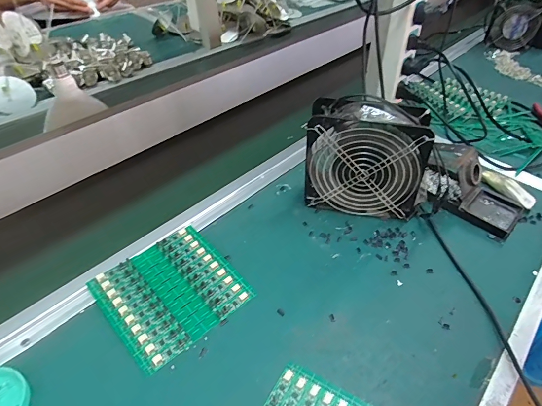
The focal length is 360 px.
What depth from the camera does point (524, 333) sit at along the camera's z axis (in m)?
0.367

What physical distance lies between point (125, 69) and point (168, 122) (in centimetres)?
27.1

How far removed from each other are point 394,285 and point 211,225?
0.818ft

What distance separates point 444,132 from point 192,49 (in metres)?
0.645

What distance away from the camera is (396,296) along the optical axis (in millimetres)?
411

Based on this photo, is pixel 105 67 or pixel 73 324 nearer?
pixel 73 324

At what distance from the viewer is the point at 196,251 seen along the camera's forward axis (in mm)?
462

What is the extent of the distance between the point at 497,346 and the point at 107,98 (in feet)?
2.674

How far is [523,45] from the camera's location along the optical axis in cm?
91.0

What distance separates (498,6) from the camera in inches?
34.83

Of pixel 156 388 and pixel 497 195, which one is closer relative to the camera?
pixel 156 388

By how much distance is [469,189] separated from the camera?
48.5 centimetres

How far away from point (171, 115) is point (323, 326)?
1.439 feet

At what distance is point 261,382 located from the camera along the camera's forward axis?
0.356 metres

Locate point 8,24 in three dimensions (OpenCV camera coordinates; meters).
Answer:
(-0.538, -0.369, 0.811)

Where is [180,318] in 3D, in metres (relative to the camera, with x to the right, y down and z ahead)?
(-0.096, 0.124, 0.403)

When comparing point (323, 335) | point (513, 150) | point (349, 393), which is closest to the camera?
point (349, 393)

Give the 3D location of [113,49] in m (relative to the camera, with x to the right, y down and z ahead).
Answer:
(-0.362, -0.355, 0.884)

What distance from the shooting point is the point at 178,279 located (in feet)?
1.438

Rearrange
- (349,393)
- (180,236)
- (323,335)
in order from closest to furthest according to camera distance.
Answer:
(349,393), (323,335), (180,236)

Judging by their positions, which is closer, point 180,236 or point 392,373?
point 392,373

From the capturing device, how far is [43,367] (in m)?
0.374

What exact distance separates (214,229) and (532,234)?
43.7 centimetres
